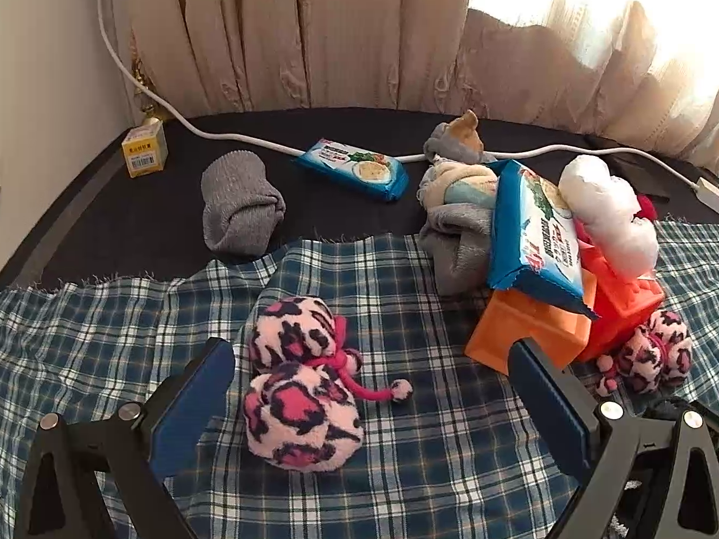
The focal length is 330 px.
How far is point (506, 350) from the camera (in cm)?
15.9
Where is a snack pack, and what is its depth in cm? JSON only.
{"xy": [352, 170], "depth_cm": 28.5}
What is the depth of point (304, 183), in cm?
30.0
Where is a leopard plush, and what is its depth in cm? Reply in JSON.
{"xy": [301, 398], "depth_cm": 11.9}
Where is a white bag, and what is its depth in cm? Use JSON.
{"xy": [607, 214], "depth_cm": 14.3}
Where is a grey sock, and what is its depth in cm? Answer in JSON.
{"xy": [239, 209], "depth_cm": 20.4}
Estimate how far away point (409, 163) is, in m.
0.335
